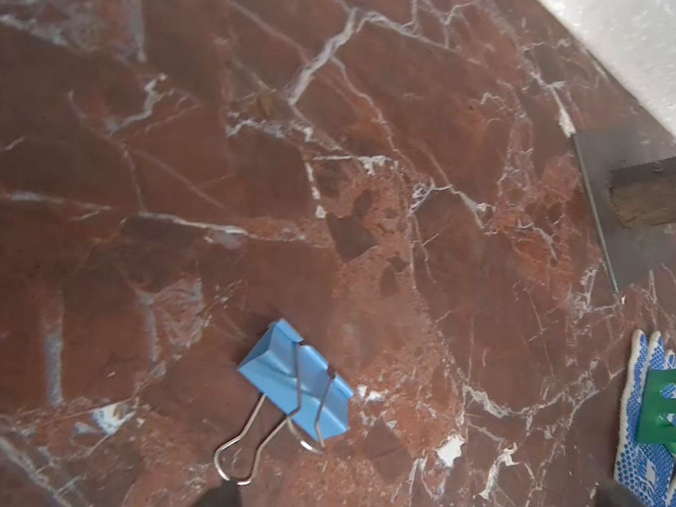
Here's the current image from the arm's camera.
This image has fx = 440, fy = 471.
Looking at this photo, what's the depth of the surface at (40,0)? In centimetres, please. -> It's about 19.2 cm away.
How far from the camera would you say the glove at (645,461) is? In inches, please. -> The camera is 13.8 in from the glove at (645,461).
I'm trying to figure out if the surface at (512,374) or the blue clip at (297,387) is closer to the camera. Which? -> Should be the blue clip at (297,387).
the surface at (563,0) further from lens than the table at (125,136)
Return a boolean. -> true
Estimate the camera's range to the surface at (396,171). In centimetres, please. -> 26.7 cm from the camera.
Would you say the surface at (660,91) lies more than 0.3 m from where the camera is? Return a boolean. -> true
